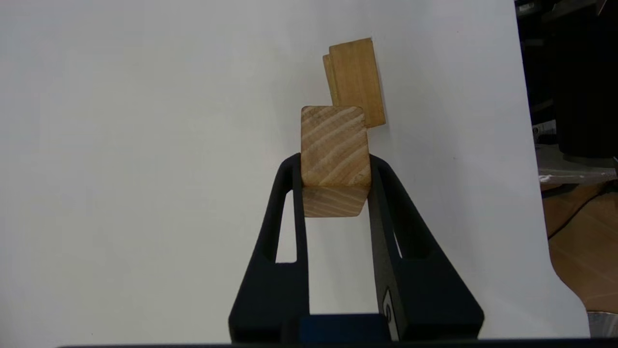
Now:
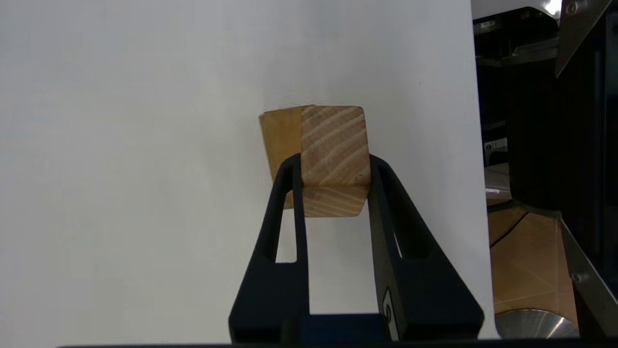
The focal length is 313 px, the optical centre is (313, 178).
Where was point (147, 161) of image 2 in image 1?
[228, 108]
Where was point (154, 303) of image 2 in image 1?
[230, 237]
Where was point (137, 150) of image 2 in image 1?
[221, 98]
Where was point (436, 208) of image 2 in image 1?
[483, 143]
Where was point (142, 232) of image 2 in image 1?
[222, 171]
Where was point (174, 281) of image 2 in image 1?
[248, 216]
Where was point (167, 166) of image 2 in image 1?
[244, 112]
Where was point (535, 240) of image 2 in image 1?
[597, 234]
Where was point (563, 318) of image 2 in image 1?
out of view
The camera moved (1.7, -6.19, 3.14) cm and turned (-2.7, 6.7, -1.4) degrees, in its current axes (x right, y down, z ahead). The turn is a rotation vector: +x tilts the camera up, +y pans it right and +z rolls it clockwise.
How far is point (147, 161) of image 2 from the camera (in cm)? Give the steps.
In image 1: (228, 108)
Lens distortion: small
Without the rotation = (228, 108) rotated by (2.7, -6.7, 1.4) degrees = (188, 87)
Shift in y = 87 − 161 = -74 px
Pixels from centre = 87 − 178 = -91 px
Depth = (focal length × move down − pixels from centre × move ahead) ÷ shift = (313 × (-6.19) − (-91) × 3.14) ÷ (-74) = (-1937.47 − (-285.74)) ÷ (-74) = -1651.73 ÷ (-74) = 22.3 cm
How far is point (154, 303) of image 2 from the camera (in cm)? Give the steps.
In image 1: (230, 237)
Lens distortion: small
Without the rotation = (230, 237) rotated by (2.7, -6.7, 1.4) degrees = (189, 221)
Shift in y = 221 − 303 = -82 px
Pixels from centre = 221 − 178 = 43 px
Depth = (focal length × move down − pixels from centre × move ahead) ÷ shift = (313 × (-6.19) − 43 × 3.14) ÷ (-82) = (-1937.47 − 135.02) ÷ (-82) = -2072.49 ÷ (-82) = 25.3 cm
